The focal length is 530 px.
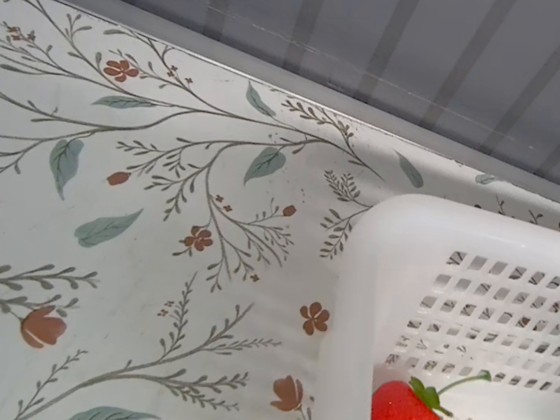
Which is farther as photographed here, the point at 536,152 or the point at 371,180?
the point at 536,152

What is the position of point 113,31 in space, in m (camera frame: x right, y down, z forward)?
(-0.091, -0.098, 0.352)

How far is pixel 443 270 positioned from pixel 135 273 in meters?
0.145

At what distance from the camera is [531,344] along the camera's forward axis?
0.815 feet

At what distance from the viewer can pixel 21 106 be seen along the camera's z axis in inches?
12.24

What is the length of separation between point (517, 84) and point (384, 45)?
0.103 m

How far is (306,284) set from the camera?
0.962 feet

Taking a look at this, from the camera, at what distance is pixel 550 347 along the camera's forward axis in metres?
0.247

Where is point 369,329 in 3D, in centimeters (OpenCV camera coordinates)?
(3.0, 3.7, 17.3)

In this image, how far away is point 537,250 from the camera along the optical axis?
0.206 m

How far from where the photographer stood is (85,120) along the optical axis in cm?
31.6

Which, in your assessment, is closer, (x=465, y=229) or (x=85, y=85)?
(x=465, y=229)

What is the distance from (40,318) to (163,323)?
0.047m

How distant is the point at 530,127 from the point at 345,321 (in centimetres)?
29.6

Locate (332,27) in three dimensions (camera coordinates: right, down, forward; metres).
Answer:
(0.040, -0.118, 0.372)

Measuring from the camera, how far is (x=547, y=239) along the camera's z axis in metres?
0.208

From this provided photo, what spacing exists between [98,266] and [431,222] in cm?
15.8

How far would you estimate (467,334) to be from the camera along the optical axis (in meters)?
0.245

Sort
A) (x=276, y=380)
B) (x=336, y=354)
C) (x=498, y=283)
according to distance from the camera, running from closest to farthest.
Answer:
(x=336, y=354) < (x=498, y=283) < (x=276, y=380)

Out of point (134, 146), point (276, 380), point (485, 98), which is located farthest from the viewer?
point (485, 98)

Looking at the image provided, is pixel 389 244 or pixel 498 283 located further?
pixel 498 283

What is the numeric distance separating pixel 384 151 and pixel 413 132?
48 mm

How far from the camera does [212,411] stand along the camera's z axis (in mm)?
251
